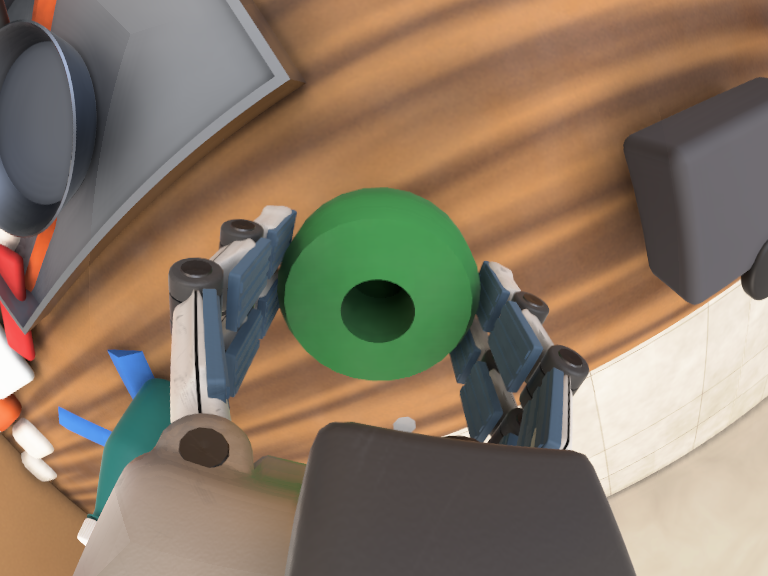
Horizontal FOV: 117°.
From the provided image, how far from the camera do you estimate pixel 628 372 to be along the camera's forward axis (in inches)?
49.70

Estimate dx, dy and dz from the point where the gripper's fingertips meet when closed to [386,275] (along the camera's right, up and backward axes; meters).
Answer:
(0.003, 0.010, 0.017)

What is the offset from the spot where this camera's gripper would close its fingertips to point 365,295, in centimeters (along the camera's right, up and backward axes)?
(-0.6, 0.2, -2.7)

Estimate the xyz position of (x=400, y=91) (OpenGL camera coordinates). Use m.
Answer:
(0.009, 0.101, -0.175)

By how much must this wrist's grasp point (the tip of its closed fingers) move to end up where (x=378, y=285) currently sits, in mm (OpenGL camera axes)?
(0, 7, -25)

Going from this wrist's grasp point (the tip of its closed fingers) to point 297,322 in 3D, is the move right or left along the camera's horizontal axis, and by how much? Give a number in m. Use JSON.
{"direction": "left", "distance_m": 0.031}

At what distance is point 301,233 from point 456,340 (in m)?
0.073

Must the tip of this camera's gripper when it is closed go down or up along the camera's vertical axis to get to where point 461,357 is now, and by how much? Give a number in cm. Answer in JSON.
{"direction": "down", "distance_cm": 2.4}

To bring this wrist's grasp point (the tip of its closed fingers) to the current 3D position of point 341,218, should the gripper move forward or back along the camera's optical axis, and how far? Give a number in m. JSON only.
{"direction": "back", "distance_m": 0.022}

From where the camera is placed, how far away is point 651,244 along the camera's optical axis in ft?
0.565

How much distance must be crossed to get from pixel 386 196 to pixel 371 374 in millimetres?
74

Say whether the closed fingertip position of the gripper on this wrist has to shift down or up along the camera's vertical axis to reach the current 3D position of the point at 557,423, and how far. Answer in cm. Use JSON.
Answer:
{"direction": "down", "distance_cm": 2.5}

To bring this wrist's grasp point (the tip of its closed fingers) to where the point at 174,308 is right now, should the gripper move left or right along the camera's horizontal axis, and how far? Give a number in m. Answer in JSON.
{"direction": "left", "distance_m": 0.051}

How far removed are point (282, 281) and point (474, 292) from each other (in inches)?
2.89

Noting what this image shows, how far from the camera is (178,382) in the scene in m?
0.063

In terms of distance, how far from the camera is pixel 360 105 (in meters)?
0.179

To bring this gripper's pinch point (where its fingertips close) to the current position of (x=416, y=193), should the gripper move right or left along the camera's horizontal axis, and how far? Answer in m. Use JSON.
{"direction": "right", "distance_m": 0.020}

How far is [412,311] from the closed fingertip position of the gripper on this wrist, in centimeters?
1.5

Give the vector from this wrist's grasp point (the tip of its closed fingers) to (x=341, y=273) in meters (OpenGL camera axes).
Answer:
(-0.013, 0.011, 0.017)

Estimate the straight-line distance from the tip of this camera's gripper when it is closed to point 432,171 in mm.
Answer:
87
